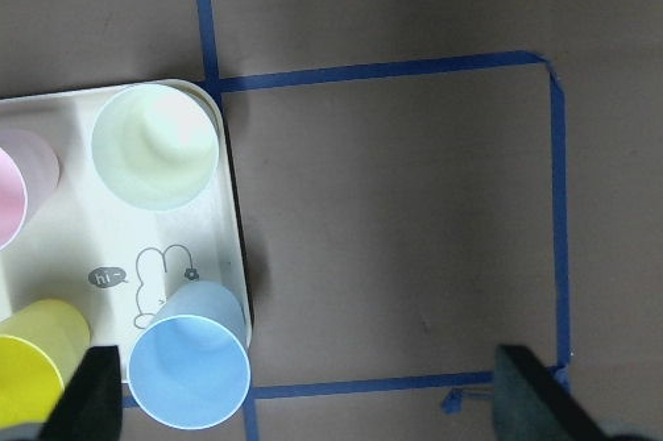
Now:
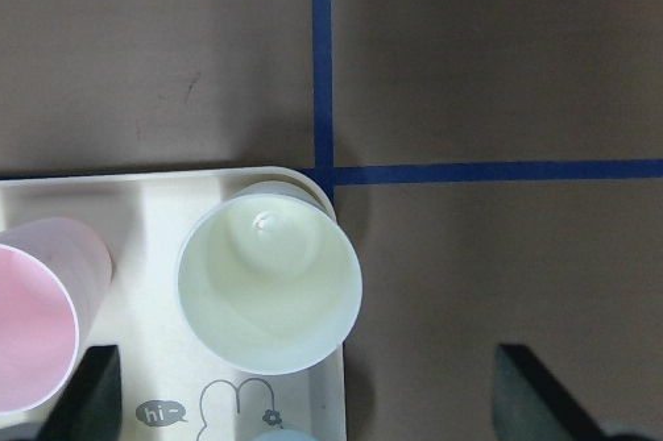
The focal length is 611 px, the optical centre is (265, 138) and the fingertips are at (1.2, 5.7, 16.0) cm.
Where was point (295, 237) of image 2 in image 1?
[188, 124]
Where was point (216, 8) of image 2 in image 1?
out of view
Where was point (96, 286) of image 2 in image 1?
[43, 172]
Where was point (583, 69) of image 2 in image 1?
out of view
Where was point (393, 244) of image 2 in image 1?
[269, 135]
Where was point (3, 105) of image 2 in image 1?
out of view
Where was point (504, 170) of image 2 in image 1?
[346, 72]
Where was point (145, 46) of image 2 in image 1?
out of view
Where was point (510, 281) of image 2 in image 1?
[361, 157]
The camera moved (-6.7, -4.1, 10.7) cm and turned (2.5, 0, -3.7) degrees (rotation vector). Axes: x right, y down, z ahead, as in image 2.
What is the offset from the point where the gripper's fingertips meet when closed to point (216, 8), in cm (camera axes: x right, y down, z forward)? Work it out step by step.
Match in image 1: out of view, so can't triangulate
Estimated depth ≈ 32.0 cm
Right of the camera = (x - centre x) · depth / focal length = (216 - 265) · 32.0 / 611 = -2.6 cm
Down from the camera = (y - centre y) · depth / focal length = (8 - 138) · 32.0 / 611 = -6.8 cm
From the fingertips = (right, down, depth) - fingertips = (-2.6, -6.8, 32.0) - (1.2, 5.7, 16.0) = (-3.8, -12.5, 16.0) cm
Between the fingers? no
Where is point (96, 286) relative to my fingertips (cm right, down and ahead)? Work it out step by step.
Match in image 1: (43, 172)
Lens distortion: small
Without the rotation = (43, 172) rotated by (-2.5, 0, 3.7) degrees = (40, 184)
Parallax in y = 184 - 286 = -102 px
Pixels from centre = 184 - 138 = 46 px
Depth = (focal length · move down - pixels from centre · move ahead) / parallax = (611 · (-4.1) - 46 · 10.7) / (-102) = (-2505.1 - 492.2) / (-102) = -2997.3 / (-102) = 29.4 cm
Right of the camera = (x - centre x) · depth / focal length = (96 - 265) · 29.4 / 611 = -8.1 cm
Down from the camera = (y - centre y) · depth / focal length = (286 - 138) · 29.4 / 611 = 7.1 cm
From the fingertips = (right, down, depth) - fingertips = (-8.1, 7.1, 29.4) - (1.2, 5.7, 16.0) = (-9.3, 1.4, 13.4) cm
Between the fingers? no
